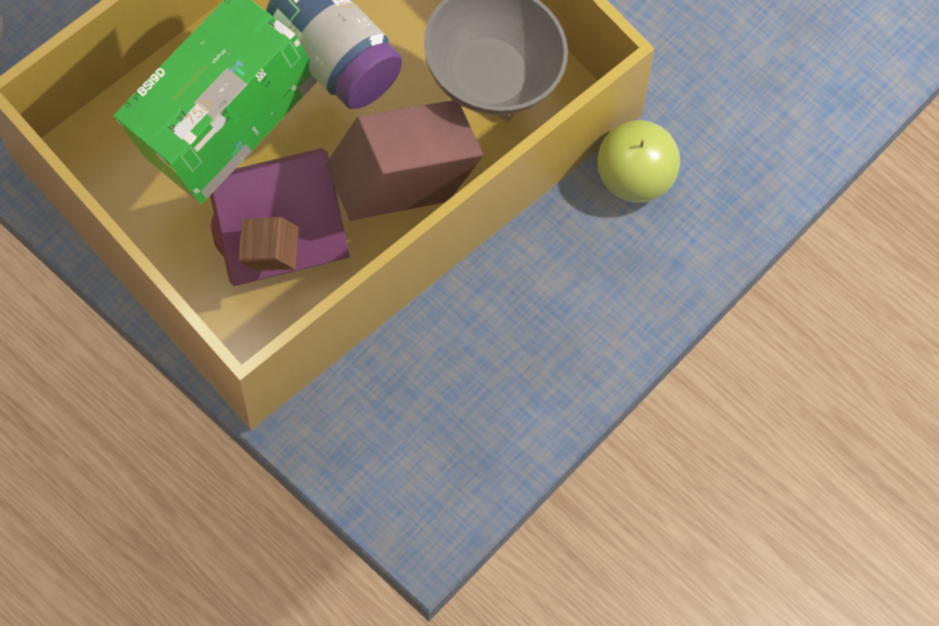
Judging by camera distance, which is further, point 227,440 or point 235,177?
point 227,440

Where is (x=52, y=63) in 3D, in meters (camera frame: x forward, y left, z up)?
(1.948, 0.314, 0.188)

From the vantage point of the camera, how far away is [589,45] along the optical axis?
2.021 m

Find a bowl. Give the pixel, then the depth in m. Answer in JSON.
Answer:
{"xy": [495, 53], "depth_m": 1.978}

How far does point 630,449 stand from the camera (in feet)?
9.604

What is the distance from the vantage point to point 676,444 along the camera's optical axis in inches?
115.36

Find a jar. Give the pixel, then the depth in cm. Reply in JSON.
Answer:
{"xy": [341, 48], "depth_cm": 190.7}

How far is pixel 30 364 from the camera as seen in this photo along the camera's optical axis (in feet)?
9.684

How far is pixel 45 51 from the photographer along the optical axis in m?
1.931

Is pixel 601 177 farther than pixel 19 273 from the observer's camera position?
No

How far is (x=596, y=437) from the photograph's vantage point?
196.0 centimetres

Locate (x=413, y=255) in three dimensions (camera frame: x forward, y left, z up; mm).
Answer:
(1909, 41, 42)

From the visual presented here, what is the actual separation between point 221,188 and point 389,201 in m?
0.127

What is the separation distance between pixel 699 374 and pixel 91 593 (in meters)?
0.728

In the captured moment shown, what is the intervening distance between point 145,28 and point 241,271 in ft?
0.696

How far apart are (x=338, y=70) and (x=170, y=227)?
20.2 cm

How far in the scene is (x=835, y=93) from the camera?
6.759ft

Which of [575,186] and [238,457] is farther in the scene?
[238,457]

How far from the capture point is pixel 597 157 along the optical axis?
203.8 centimetres
